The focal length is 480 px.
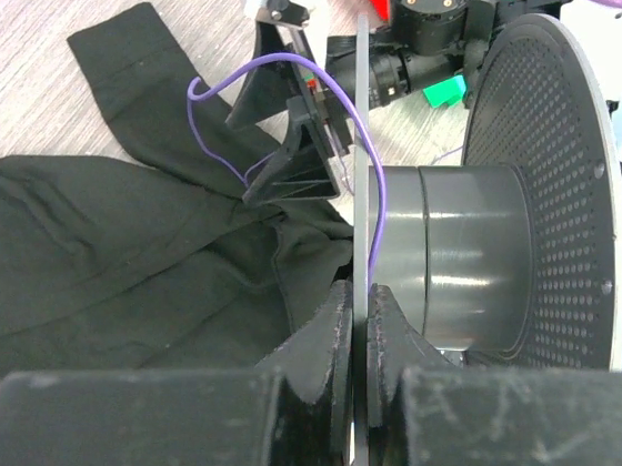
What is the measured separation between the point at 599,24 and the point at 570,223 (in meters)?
0.24

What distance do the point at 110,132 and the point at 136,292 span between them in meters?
0.16

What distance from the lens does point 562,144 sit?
14.0 centimetres

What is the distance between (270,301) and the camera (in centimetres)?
47.2

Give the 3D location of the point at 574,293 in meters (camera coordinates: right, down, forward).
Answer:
(0.075, 0.017, 0.128)

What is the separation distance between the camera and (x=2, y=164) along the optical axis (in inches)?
18.23

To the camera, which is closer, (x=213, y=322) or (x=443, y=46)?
(x=443, y=46)

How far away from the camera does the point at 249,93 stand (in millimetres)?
425

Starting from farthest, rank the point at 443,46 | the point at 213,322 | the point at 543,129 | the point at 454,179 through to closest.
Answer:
the point at 213,322 → the point at 443,46 → the point at 454,179 → the point at 543,129

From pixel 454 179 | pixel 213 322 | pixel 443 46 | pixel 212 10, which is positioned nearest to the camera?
pixel 454 179

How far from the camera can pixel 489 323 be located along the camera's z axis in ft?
0.56

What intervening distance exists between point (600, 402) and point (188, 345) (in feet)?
1.55

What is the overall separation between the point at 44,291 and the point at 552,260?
1.428ft

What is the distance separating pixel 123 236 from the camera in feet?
1.53

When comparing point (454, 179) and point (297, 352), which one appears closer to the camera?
point (297, 352)

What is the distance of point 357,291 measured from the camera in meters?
0.12

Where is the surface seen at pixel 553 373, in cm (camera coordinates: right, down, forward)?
(1.7, 1.0, 3.2)

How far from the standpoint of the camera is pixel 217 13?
53.3 centimetres

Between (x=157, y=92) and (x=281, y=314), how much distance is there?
25.3 centimetres

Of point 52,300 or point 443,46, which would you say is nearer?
point 443,46

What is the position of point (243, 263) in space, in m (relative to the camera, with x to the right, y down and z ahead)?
(-0.062, 0.029, 0.464)

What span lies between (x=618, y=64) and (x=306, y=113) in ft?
0.69

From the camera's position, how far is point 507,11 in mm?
336
